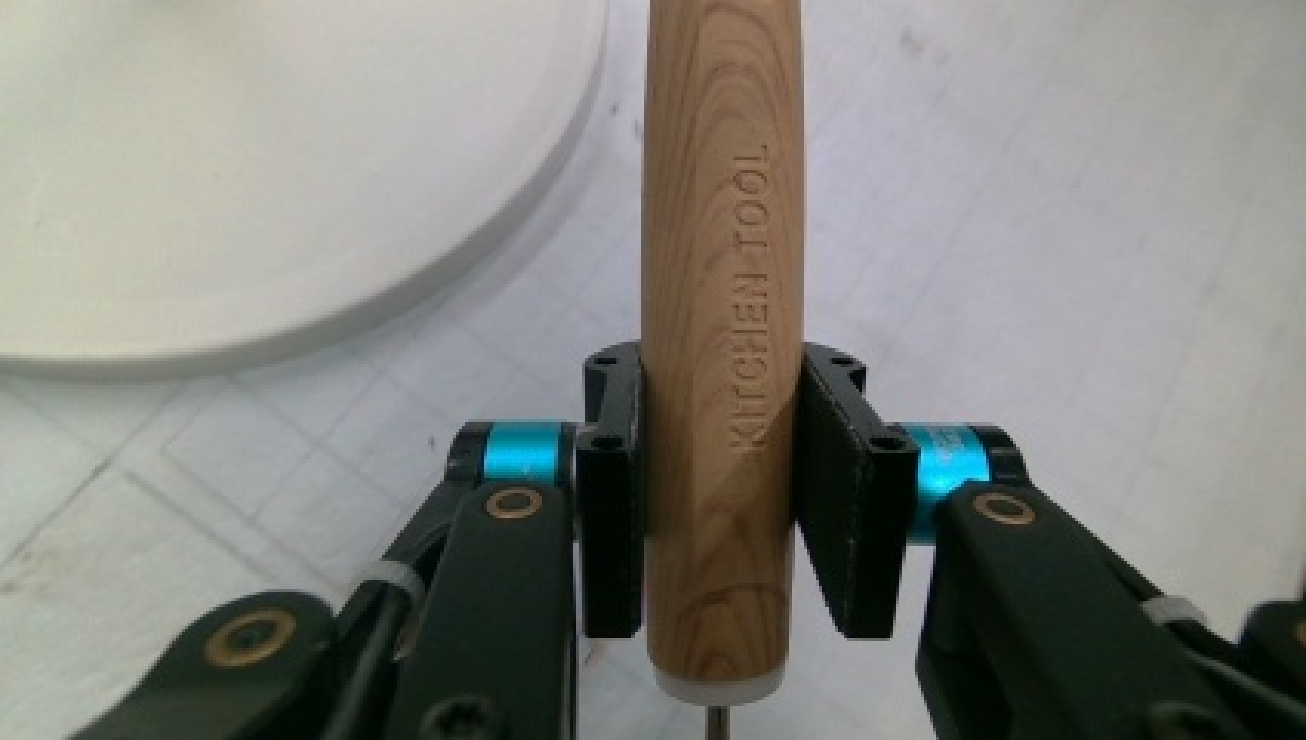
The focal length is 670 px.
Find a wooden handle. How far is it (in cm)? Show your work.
Position in the image: (722, 106)
Edges: (642, 353), (799, 353)
Apparent size = 799 - 642 = 157 px
Real size ≈ 2.0 cm
Distance from the camera = focal length · real size / apparent size = 670 · 2.0 / 157 = 8.5 cm
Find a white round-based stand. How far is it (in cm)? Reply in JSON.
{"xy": [275, 158], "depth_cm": 14.8}
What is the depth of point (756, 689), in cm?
8.9
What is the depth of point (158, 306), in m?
0.136
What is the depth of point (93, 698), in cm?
12.6
